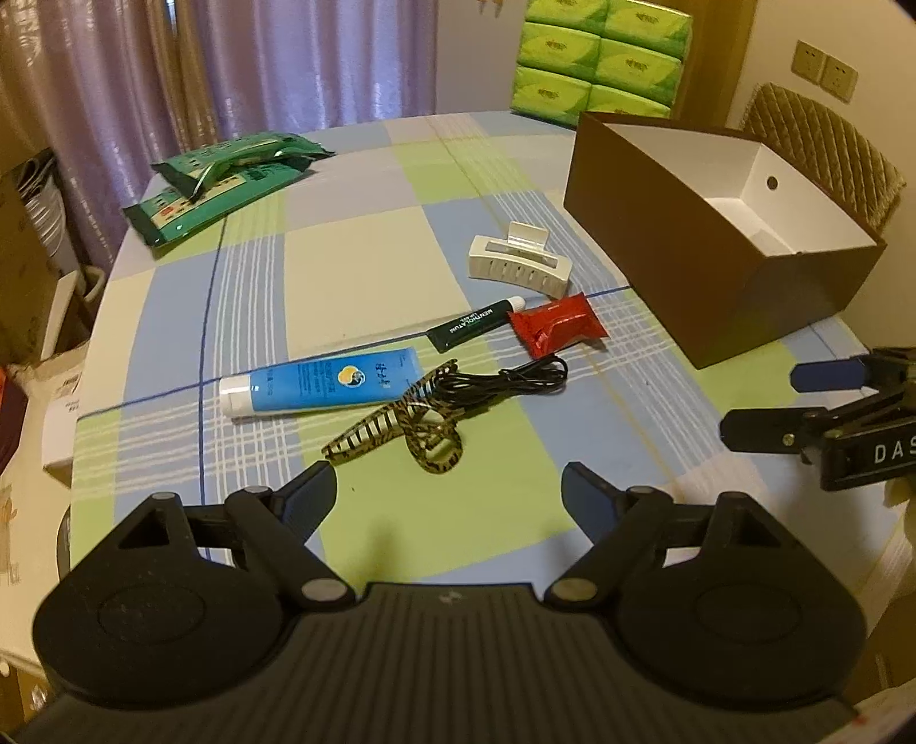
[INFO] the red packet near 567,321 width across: 3.5 cm.
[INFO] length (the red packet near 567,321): 6.0 cm.
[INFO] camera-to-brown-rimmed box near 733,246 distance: 24.0 cm.
